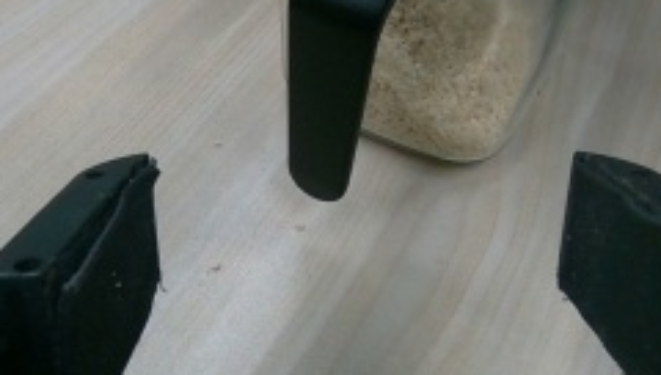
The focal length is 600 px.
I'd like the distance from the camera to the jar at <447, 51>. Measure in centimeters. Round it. 14 cm
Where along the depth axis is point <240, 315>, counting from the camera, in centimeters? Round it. 15 cm
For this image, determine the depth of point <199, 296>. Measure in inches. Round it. 6 in
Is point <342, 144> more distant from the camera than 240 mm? no
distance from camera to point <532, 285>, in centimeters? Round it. 16 cm
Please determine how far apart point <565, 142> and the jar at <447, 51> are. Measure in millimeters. 63 mm
